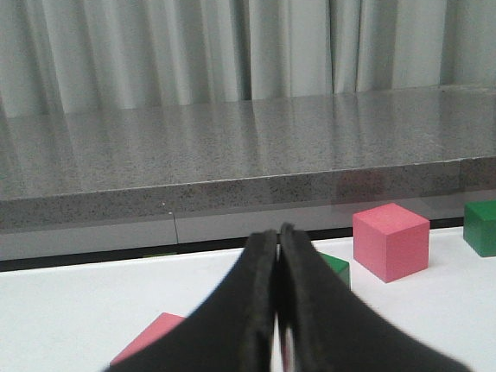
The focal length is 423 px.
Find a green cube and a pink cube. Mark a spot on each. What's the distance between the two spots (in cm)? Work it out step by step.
Green cube: at (494, 227), depth ≈ 48.6 cm
Pink cube: at (390, 242), depth ≈ 45.0 cm
Gap in the image plane ≈ 12.7 cm
Depth gap = 48.6 - 45.0 = 3.6 cm
Distance = √(gap in the image plane² + depth gap²) = √(12.7² + 3.6²) = 13.2 cm
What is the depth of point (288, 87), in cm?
115.4
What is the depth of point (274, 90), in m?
1.156
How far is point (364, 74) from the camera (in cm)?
114.1
